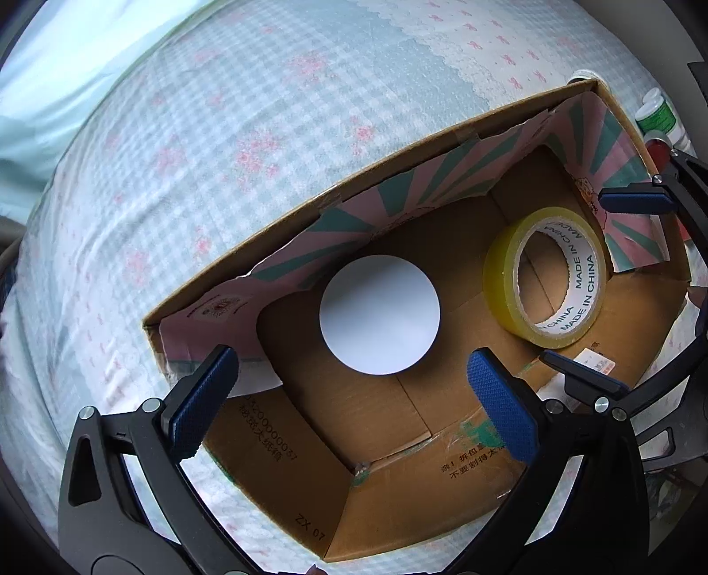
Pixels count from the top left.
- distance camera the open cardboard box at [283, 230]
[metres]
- About 0.104 metres from the camera.
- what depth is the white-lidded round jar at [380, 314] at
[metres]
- It's about 0.149 metres away.
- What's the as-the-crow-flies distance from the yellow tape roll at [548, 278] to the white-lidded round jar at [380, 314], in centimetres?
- That's roughly 14.7 centimetres.
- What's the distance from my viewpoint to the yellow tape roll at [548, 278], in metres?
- Roughly 0.179 metres from the viewpoint.
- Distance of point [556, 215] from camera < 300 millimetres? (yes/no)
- yes
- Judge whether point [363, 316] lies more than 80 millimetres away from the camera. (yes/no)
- yes
